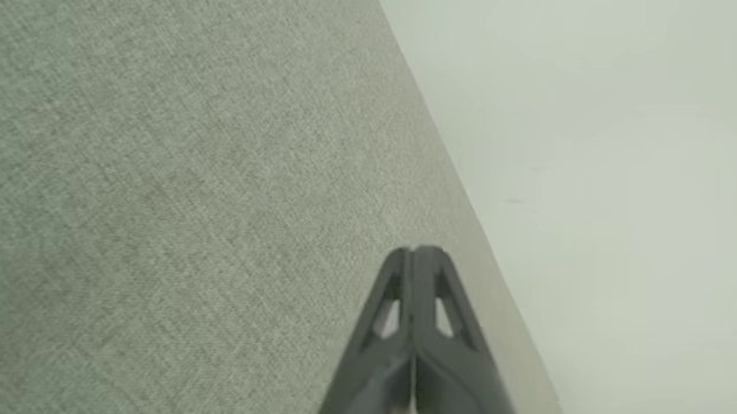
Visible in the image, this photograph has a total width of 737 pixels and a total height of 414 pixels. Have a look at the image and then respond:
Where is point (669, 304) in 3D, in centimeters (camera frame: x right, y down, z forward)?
(38.8, 12.5, 69.0)

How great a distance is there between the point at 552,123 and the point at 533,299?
239 mm

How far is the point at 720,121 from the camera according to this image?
1.910ft

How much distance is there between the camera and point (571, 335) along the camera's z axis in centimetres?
73.9

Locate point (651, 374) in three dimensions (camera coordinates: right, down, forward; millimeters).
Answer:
(394, 234, 743)

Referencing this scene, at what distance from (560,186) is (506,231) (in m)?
0.09

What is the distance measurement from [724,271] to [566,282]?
0.19 metres

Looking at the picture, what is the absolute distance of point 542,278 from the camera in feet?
2.32

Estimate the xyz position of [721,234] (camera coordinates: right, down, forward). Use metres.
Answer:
(0.417, 0.032, 0.635)

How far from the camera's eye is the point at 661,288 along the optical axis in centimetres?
68.2

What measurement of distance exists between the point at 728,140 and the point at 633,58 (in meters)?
0.14

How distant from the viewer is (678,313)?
69.2 cm

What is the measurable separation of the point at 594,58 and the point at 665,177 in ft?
0.53

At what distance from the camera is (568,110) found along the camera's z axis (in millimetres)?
609

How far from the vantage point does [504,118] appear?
2.056 feet

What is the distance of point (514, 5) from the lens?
1.880 feet

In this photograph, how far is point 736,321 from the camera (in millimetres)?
680
